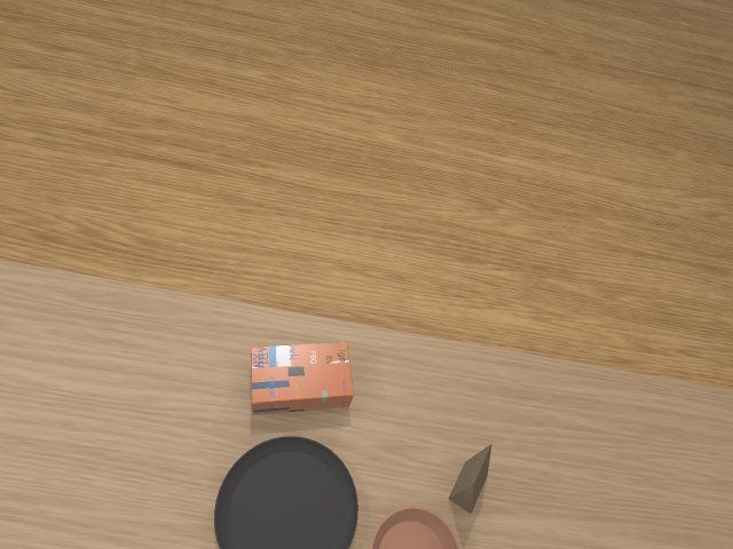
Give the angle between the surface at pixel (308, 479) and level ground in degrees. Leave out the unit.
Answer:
0
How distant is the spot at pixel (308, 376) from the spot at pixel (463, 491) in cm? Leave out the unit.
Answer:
19.9
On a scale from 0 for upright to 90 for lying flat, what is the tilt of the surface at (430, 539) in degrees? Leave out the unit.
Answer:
89
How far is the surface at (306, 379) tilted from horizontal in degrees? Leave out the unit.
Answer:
0
